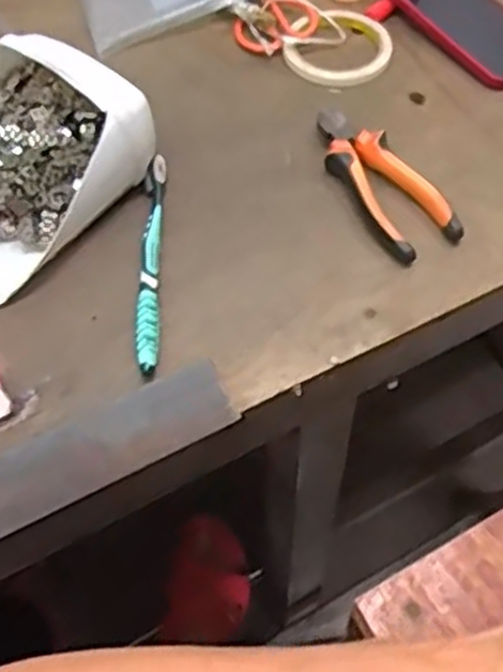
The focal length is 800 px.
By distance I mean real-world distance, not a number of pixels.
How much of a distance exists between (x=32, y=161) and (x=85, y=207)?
0.057 m

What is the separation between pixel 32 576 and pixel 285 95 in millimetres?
638

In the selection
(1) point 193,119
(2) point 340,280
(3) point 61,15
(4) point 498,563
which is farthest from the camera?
(3) point 61,15

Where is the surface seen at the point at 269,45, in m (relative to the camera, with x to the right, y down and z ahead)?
(0.016, -0.261, 0.687)

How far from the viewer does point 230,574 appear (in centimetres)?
98.9

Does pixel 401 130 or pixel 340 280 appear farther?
pixel 401 130

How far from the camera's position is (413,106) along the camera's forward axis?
66.0 cm

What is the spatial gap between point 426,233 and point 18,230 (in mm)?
295

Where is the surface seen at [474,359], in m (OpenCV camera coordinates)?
(0.348, 0.033, 1.252)

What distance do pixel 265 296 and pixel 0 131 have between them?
0.230 m

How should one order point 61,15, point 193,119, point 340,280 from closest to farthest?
point 340,280 → point 193,119 → point 61,15

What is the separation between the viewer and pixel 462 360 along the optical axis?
125.0cm

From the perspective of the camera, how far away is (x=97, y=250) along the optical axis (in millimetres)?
572

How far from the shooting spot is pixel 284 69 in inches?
26.78

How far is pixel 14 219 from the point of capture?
567mm

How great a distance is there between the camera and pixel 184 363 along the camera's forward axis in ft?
1.735

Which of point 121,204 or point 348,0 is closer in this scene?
point 121,204

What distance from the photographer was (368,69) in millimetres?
674

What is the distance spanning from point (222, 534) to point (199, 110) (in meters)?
0.556

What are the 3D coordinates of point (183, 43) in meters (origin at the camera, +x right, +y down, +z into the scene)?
(-0.062, -0.265, 0.694)

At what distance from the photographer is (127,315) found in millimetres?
546

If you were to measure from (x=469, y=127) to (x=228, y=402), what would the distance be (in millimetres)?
319

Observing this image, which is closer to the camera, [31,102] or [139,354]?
[139,354]
